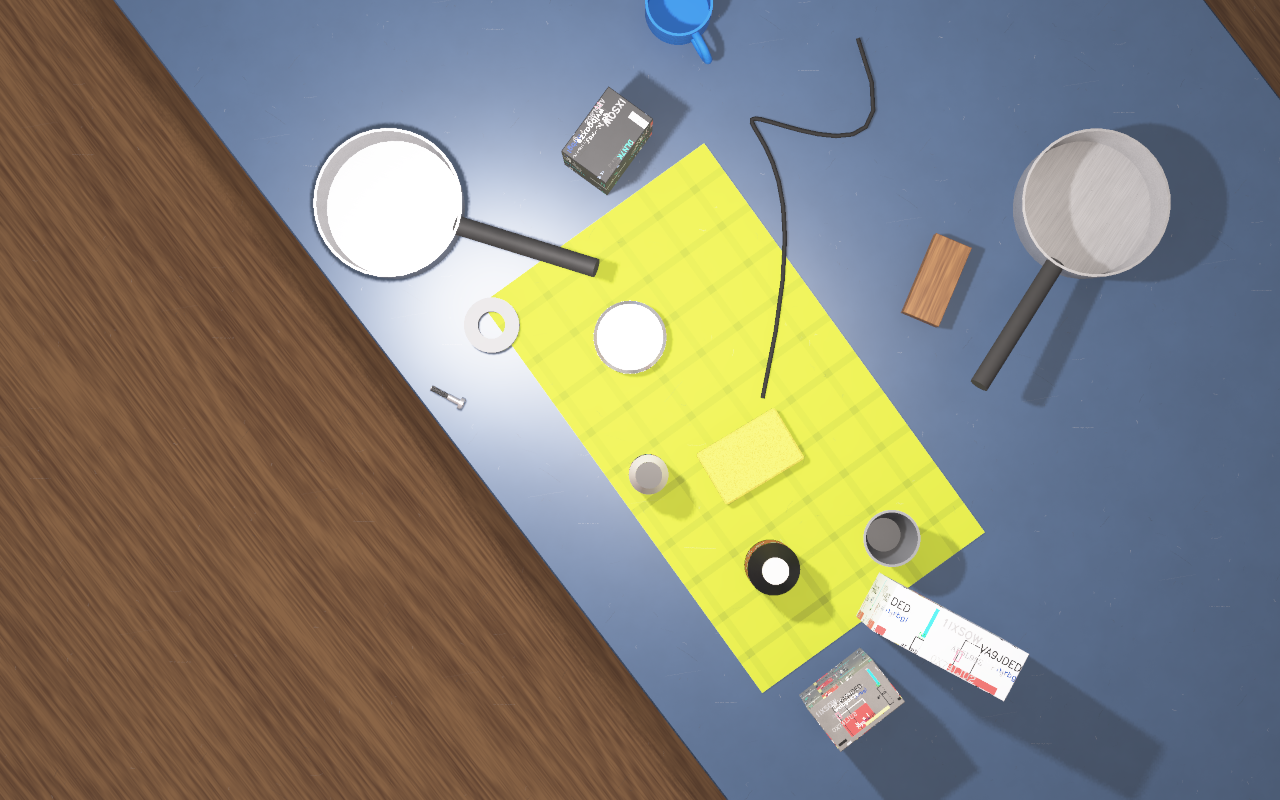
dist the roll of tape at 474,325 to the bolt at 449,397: 0.1 m
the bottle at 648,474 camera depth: 3.1 m
